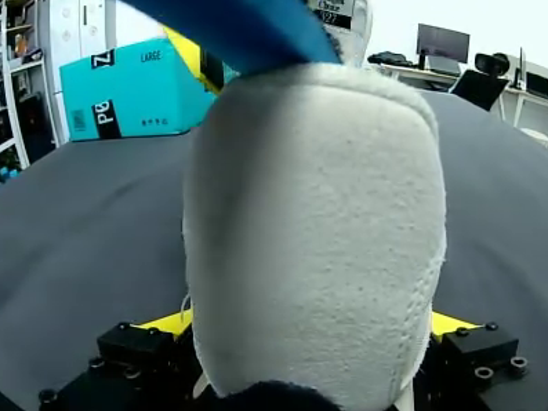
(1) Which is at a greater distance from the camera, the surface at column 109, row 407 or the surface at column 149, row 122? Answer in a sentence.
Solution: Seen from the camera, of the surface at column 109, row 407 and the surface at column 149, row 122 the further one is the surface at column 149, row 122.
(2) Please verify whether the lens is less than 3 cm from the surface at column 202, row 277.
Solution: no
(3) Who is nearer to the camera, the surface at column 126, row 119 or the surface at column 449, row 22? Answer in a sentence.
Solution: Comparing the surface at column 126, row 119 with the surface at column 449, row 22, the nearer to the camera is the surface at column 126, row 119.
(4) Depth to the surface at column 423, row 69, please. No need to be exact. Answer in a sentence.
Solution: The camera sees the surface at column 423, row 69 at a depth of 238 cm.
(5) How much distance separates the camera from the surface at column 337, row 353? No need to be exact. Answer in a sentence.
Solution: The surface at column 337, row 353 sits 5 cm from the camera.
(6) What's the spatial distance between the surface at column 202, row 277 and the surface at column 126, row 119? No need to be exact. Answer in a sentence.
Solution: The distance separating the surface at column 202, row 277 and the surface at column 126, row 119 is roughly 47 cm.
